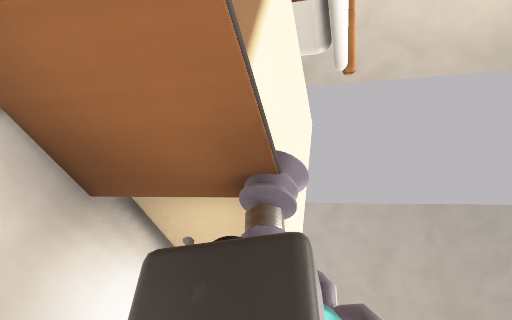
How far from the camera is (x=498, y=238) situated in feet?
13.457

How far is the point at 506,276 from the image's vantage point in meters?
3.844

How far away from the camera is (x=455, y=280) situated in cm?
393.3

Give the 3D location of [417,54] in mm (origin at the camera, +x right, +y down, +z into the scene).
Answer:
(1293, -845, 2985)

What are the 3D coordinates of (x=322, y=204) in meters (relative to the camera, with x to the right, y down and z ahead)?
(0.872, 0.584, 4.891)

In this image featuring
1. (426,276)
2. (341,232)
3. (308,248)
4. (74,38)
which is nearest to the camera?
(308,248)

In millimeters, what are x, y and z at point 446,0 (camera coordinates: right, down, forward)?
(1338, -1120, 2619)

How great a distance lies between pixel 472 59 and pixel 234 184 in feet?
11.123

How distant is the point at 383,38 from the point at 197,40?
3.151 m

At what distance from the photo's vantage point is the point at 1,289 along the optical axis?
4.65 inches

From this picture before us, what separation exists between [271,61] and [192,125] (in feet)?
0.212

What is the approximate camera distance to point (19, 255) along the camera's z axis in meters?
0.125

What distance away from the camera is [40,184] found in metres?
0.133

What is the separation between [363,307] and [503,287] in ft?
15.187

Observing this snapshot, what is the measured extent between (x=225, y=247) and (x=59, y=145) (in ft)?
0.300

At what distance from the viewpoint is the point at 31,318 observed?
128 mm

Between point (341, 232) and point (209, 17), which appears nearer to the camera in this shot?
point (209, 17)

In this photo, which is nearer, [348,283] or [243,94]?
[243,94]

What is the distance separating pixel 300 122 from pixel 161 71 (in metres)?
0.145

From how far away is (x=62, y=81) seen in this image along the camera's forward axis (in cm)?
10.4

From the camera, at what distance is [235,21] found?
0.268 feet

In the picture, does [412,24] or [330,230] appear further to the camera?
[330,230]

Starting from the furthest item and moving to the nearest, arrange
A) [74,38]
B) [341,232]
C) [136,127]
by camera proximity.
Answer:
[341,232]
[136,127]
[74,38]
